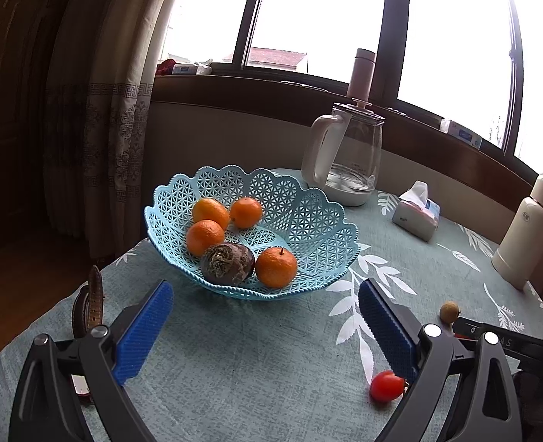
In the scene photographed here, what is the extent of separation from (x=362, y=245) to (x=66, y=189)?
4.650 feet

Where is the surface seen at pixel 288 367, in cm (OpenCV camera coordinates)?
(1.4, 11.0, 15.5)

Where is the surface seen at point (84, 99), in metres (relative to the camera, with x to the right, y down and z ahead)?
(-0.868, -0.561, 0.749)

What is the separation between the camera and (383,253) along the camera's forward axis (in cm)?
32.0

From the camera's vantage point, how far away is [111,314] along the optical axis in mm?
146

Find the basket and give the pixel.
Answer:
[316, 217]

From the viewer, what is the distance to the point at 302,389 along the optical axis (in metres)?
0.139

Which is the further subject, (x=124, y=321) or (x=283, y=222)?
(x=283, y=222)

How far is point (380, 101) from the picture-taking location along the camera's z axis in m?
0.669

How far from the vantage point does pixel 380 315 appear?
8.8 centimetres

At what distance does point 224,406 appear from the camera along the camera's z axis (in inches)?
4.63

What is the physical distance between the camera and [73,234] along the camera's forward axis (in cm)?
107.2

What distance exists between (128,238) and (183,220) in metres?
0.837

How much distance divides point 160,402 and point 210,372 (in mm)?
43

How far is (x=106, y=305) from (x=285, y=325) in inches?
6.04

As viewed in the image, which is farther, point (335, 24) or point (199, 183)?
point (335, 24)

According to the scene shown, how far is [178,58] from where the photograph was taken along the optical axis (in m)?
0.821

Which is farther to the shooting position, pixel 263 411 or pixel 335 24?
pixel 335 24
